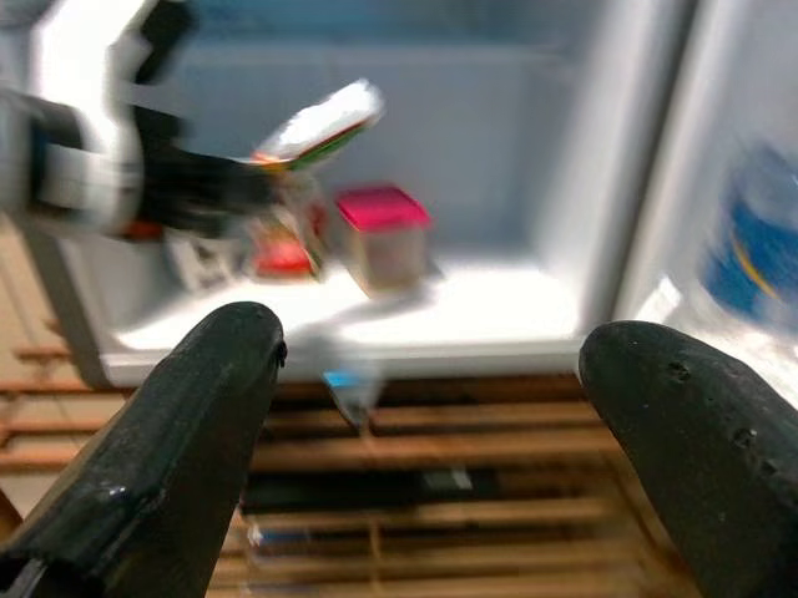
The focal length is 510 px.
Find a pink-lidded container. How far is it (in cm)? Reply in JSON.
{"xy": [387, 223], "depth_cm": 40.4}
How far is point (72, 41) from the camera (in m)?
0.21
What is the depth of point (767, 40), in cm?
20.7
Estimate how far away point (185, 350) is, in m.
0.07
